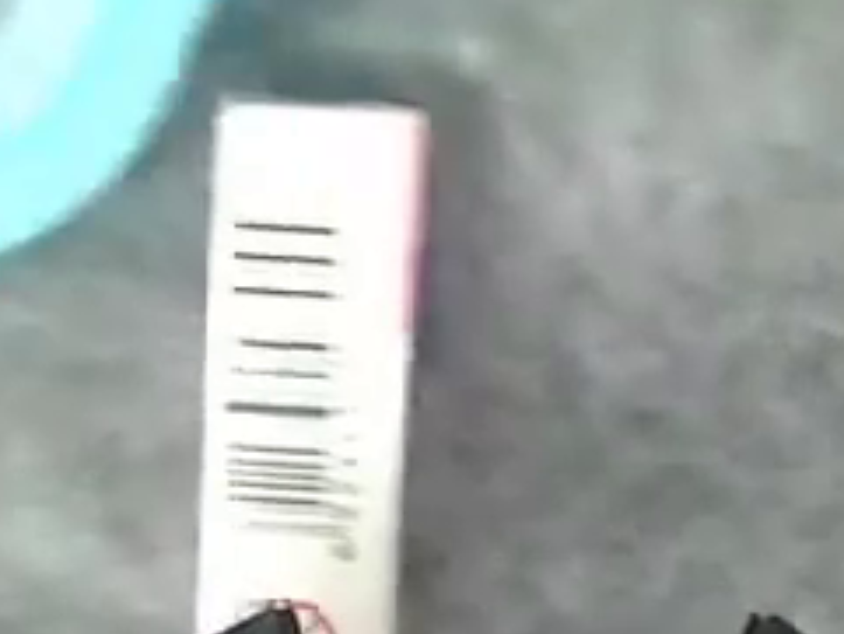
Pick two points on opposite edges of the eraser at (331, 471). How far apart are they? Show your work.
Physical size ~ 1.7 cm
Edges: (200, 466), (403, 475)
Size in the image = sqrt((403 - 200)**2 + (475 - 466)**2) = 203 px
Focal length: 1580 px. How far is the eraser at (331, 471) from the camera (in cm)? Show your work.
Depth = focal length * physical size / size in the image = 1580 * 1.7 / 203 = 13.2 cm
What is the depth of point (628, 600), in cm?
14.8
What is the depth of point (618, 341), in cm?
14.4
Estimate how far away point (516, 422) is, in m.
0.14
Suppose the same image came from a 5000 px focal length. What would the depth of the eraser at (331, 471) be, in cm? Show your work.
Depth = focal length * physical size / size in the image = 5000 * 1.7 / 203 = 41.9 cm
